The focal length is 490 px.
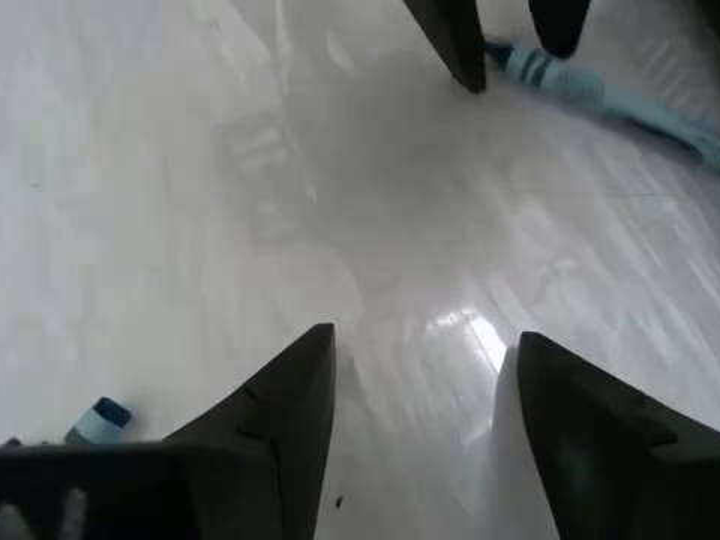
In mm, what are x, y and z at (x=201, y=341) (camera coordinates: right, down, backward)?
(-37, 17, -117)

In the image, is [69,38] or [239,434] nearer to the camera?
[239,434]

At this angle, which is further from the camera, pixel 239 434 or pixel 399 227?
pixel 399 227

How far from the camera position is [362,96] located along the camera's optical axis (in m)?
0.142

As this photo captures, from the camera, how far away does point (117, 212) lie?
5.20 inches

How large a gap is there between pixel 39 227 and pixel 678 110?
17.8cm

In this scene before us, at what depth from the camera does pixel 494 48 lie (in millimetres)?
145

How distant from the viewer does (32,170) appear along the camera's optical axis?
0.458 ft

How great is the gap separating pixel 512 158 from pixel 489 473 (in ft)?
0.263

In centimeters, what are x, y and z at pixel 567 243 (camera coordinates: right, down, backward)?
(5.2, -0.7, -11.9)

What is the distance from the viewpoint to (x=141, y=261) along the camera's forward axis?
126mm

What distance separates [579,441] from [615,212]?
0.070 meters

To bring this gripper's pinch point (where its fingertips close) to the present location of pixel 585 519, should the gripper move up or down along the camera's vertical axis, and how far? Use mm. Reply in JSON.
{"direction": "down", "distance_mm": 20}

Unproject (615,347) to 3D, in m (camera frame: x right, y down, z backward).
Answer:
(0.059, 0.018, -0.108)

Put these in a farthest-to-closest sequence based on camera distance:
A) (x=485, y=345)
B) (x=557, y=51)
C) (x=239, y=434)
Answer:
1. (x=557, y=51)
2. (x=485, y=345)
3. (x=239, y=434)

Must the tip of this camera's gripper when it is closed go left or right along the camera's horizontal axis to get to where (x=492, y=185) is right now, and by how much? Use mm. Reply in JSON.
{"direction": "right", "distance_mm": 20}

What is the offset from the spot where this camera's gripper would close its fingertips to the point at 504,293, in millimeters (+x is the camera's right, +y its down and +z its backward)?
(19, -13, -7)

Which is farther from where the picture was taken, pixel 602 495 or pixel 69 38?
pixel 69 38

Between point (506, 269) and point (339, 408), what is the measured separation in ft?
0.170

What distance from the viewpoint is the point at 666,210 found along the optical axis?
0.120 meters

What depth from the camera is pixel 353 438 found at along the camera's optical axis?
0.347 ft

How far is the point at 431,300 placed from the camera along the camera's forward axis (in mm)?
116

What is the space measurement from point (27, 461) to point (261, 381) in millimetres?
43

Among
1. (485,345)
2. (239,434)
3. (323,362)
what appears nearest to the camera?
(239,434)

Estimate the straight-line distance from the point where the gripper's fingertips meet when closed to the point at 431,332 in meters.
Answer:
0.007

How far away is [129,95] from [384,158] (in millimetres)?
80

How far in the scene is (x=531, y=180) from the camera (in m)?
0.127
